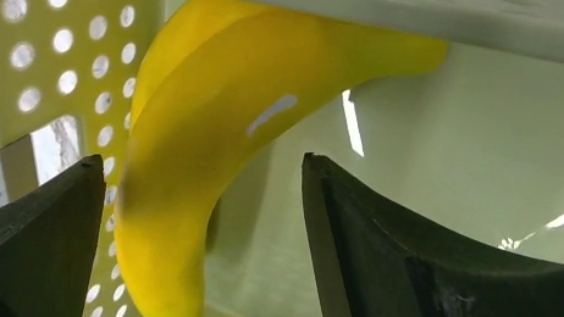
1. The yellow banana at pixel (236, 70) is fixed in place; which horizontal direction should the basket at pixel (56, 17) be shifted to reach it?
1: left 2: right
2
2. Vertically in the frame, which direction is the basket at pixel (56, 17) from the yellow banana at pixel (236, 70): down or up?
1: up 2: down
1
